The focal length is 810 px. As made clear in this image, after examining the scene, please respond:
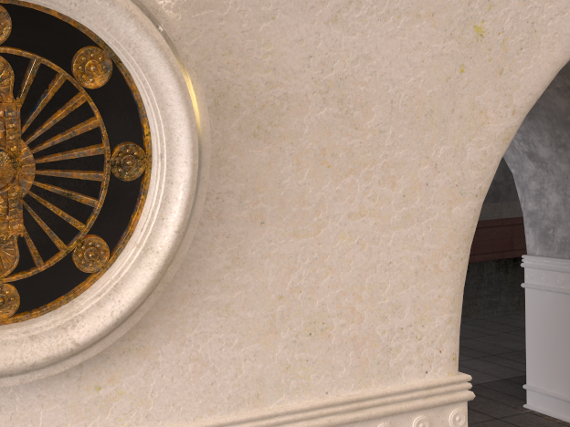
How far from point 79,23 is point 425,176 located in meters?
1.30

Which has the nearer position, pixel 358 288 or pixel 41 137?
pixel 41 137

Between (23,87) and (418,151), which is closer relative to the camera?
(23,87)

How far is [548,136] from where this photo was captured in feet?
19.8

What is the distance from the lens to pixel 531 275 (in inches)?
256

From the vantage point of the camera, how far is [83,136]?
102 inches

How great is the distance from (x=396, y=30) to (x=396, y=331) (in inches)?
40.9

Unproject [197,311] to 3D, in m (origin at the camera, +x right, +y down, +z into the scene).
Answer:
(-0.27, 0.31, 2.52)

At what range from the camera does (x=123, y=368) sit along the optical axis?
243cm

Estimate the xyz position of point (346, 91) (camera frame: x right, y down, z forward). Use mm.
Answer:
(187, -374, 2540)

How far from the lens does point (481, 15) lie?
2642 millimetres

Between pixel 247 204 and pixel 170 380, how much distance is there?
1.98 ft

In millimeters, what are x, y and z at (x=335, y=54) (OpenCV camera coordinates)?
(149, -475, 2466)

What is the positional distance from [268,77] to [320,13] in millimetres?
233

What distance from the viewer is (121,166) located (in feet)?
7.43

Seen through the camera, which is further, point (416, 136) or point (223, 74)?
point (416, 136)

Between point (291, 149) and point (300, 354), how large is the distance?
2.29ft

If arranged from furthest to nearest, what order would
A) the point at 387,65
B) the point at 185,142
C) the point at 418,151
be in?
1. the point at 418,151
2. the point at 387,65
3. the point at 185,142

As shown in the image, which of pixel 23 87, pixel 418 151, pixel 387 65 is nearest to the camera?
pixel 23 87

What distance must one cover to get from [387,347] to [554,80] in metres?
3.34

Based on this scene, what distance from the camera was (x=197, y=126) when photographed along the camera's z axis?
7.55 feet

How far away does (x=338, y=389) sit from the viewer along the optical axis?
2.80 m

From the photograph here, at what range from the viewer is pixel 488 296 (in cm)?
1377
